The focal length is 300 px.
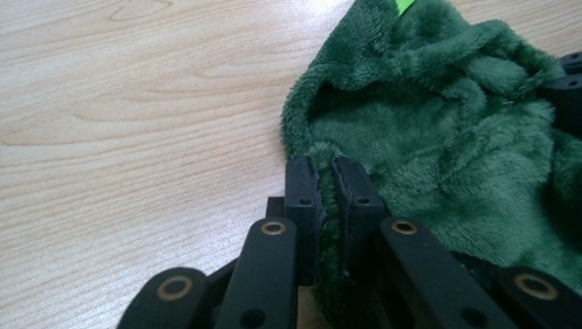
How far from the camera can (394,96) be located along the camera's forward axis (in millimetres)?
114

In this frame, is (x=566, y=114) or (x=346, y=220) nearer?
(x=346, y=220)

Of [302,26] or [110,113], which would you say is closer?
[110,113]

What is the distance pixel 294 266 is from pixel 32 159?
120mm

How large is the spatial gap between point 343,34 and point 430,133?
4.7 centimetres

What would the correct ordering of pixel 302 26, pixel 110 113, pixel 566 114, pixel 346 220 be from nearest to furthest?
pixel 346 220, pixel 566 114, pixel 110 113, pixel 302 26

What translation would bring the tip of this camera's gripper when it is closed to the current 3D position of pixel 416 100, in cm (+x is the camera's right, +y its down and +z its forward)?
(3.9, -3.2, 0.1)

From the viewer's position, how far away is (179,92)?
0.437 feet

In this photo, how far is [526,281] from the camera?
0.182 ft

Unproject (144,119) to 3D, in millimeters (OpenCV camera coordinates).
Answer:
(-63, -19, 127)

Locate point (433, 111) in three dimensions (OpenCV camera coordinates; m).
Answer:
(0.053, -0.020, 0.112)

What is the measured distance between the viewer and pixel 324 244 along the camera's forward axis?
3.36 inches

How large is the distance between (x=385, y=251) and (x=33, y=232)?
0.121 meters

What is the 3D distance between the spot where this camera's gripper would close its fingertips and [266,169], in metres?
0.022

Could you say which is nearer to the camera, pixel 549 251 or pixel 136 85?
pixel 549 251

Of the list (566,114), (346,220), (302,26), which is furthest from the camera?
(302,26)

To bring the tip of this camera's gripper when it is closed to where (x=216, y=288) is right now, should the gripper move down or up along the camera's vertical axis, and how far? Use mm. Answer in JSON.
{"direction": "down", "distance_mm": 19}

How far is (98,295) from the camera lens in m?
0.100

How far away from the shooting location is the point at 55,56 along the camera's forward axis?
0.137m

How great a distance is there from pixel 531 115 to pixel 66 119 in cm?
17.7

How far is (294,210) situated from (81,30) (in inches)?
5.74

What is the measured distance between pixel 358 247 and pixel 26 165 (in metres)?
0.129

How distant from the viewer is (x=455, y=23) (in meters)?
0.115

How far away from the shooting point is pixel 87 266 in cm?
10.3

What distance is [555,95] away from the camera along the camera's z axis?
99 millimetres

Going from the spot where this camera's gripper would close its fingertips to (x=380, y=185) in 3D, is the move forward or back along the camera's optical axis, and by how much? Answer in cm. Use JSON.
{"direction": "back", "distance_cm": 1.8}

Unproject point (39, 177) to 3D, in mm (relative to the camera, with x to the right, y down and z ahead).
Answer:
(-98, 5, 114)
